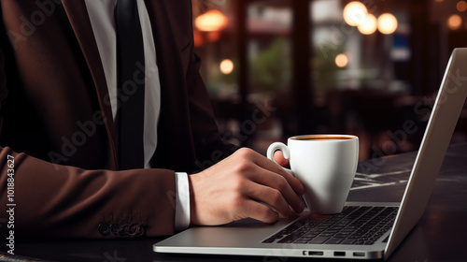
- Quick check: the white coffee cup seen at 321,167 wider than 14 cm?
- No
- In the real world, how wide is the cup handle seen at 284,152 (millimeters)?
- 26 mm
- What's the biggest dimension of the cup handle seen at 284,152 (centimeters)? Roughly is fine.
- 5 cm
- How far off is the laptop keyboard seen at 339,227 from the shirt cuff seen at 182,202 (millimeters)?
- 185 mm
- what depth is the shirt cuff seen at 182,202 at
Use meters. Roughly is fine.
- 0.97 m
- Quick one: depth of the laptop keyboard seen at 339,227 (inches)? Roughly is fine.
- 36 in
